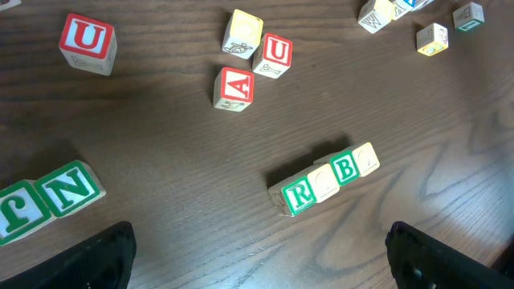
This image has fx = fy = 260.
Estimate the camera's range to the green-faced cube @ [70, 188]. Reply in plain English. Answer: 17.3 cm.
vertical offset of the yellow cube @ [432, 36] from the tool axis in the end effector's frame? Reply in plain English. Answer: The up/down offset of the yellow cube @ [432, 36] from the tool axis, in the tool frame, is 4.9 cm up.
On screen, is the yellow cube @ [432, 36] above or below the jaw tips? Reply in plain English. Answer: The yellow cube @ [432, 36] appears above the jaw tips in the frame.
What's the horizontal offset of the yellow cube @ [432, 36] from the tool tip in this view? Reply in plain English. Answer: About 24.7 cm right, I think.
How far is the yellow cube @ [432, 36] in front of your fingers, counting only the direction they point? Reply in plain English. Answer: Approx. 32.8 cm.
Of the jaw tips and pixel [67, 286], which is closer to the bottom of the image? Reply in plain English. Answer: Pixel [67, 286] is nearer the bottom of the image than the jaw tips.
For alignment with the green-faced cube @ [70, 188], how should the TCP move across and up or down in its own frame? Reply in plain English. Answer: To center the green-faced cube @ [70, 188] on the tool axis, the gripper moves 12.6 cm left and 3.0 cm down.
